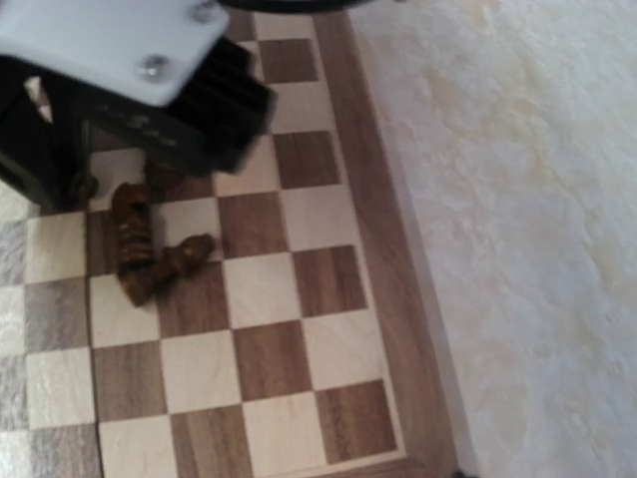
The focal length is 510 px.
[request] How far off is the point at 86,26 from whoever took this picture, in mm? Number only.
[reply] 111
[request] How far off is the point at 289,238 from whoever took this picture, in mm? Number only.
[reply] 227
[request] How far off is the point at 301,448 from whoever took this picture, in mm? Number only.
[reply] 195
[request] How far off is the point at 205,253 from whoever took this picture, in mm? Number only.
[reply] 209
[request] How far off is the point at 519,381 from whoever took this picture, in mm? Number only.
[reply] 242
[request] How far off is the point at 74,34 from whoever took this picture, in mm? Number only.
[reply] 109
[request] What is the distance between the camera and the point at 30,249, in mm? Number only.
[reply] 208
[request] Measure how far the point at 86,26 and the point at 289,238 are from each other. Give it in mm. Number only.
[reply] 134
